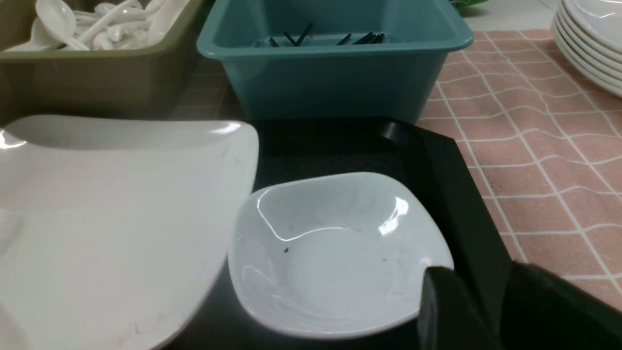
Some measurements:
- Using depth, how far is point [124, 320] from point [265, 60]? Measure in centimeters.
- 21.8 cm
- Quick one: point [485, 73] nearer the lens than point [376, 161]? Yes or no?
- No
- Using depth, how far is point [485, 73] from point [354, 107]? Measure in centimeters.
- 19.4 cm
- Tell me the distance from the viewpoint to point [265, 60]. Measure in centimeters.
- 36.0 cm
